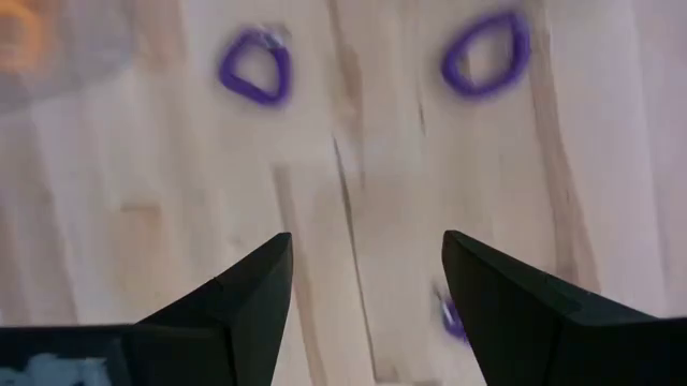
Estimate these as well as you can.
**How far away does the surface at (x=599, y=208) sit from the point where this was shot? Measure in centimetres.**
About 19.9 centimetres

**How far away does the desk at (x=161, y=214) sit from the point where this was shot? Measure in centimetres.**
About 24.7 centimetres

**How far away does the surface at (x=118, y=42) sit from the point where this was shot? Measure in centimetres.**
About 24.1 centimetres

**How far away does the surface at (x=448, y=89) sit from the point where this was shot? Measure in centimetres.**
About 20.7 centimetres

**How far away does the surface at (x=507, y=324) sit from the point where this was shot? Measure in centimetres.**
About 7.3 centimetres

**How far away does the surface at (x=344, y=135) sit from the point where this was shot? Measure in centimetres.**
About 22.0 centimetres

